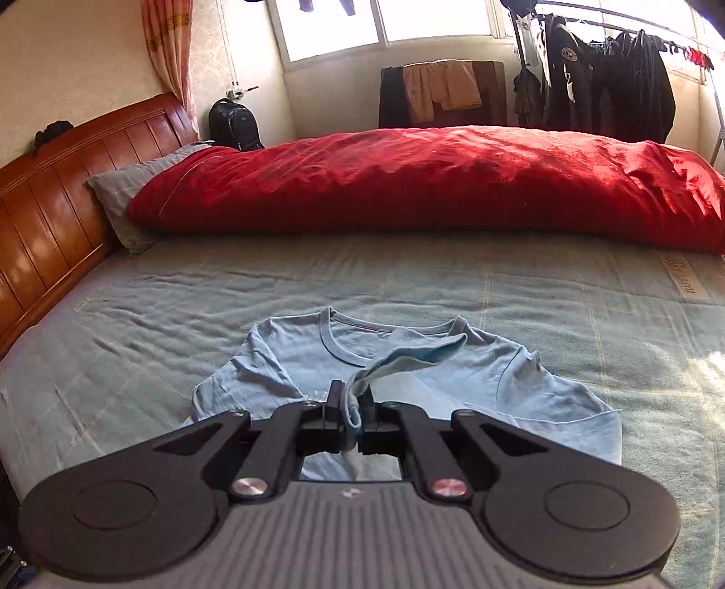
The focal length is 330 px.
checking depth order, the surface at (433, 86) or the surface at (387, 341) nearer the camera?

The surface at (387, 341)

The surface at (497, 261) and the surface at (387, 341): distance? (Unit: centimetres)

Around 25.3 cm

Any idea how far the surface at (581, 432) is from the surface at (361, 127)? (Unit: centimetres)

Around 246.8 cm

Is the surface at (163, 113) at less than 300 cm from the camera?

Yes

